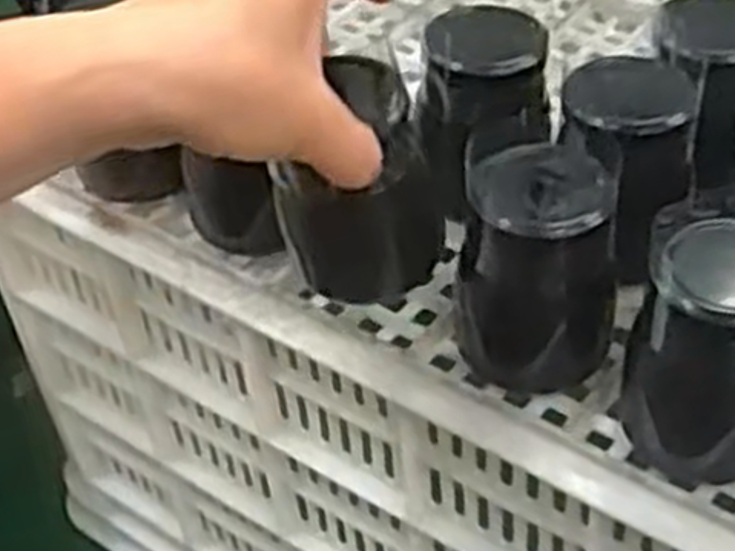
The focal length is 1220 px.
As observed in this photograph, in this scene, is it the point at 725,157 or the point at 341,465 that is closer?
the point at 725,157

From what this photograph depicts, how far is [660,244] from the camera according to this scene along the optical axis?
1.437 feet

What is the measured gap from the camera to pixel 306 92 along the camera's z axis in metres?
0.399

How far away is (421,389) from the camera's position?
0.530 meters

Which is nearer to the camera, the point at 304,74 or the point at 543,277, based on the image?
the point at 304,74

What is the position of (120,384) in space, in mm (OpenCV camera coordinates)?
(-145, 64, 733)

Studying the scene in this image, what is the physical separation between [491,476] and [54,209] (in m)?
0.260

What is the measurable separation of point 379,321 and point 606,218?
135 mm

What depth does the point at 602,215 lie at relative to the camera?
18.52 inches

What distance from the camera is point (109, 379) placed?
29.07 inches

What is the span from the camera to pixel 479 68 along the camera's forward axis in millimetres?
548

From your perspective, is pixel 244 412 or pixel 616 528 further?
pixel 244 412

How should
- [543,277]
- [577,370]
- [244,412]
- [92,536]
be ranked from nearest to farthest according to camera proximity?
[543,277]
[577,370]
[244,412]
[92,536]

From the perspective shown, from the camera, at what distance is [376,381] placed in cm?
53.7

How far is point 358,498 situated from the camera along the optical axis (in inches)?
24.87

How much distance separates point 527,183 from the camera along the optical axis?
47.6cm

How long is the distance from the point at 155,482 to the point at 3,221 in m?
0.194

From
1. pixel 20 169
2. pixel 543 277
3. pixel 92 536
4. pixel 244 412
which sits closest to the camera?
pixel 20 169

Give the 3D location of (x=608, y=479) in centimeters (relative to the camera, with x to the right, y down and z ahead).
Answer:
(9.7, 8.3, 48.9)

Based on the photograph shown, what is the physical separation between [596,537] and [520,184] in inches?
6.12

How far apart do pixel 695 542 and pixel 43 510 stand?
0.582 m

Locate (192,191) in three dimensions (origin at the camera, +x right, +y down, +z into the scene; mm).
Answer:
(-88, -42, 624)

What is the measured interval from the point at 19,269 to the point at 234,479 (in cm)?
17.3
